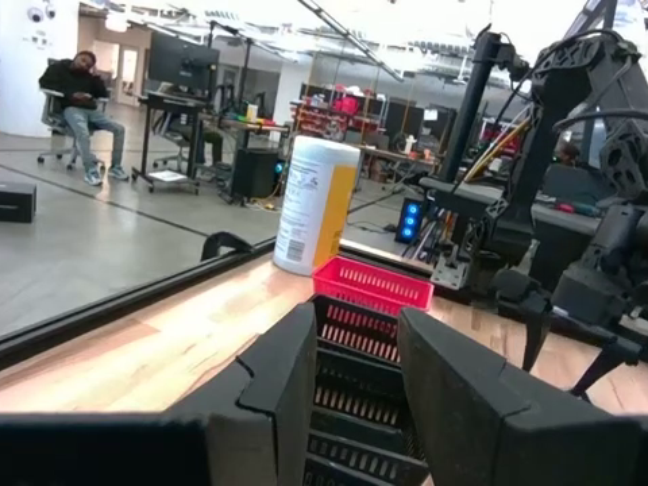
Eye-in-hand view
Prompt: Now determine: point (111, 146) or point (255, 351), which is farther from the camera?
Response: point (111, 146)

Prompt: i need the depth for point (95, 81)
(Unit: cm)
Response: roughly 338.0 centimetres

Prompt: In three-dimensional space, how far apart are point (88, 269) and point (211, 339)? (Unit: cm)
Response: roughly 194.7 centimetres

